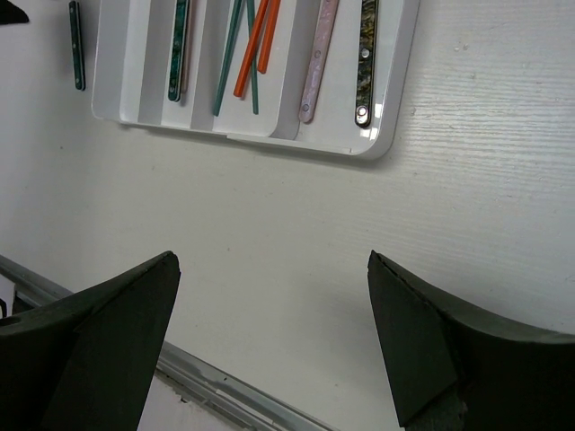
Of the surface at (x=256, y=45) and the tray at (x=387, y=126), the one sitting further away is the surface at (x=256, y=45).
The depth of the metal rail at (x=207, y=382) minus the depth of the surface at (x=344, y=21) comes out to 10 cm.
A straight line from the surface at (x=256, y=45) to the surface at (x=13, y=215) would be 54 cm long.
Comparing how far the surface at (x=482, y=69) and the surface at (x=206, y=135) are from the camera, the farther is the surface at (x=206, y=135).
The extra depth of the surface at (x=13, y=215) over the surface at (x=163, y=248) is 18 cm.
The z-distance from the camera to the surface at (x=111, y=239) is 47 cm.
